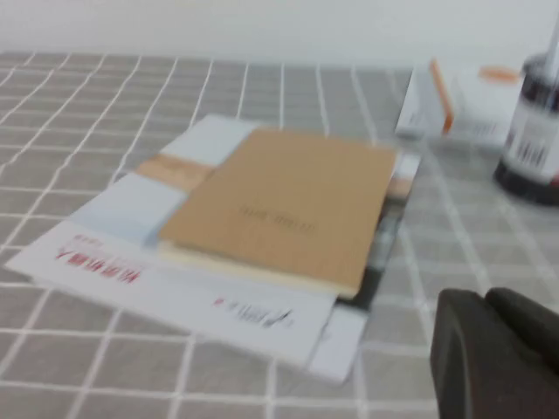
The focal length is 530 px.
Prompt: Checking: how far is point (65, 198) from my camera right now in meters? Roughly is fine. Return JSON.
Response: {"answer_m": 0.44}

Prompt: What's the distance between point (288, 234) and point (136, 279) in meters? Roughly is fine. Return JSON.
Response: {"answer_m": 0.11}

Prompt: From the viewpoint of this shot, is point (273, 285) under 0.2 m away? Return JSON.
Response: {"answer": false}

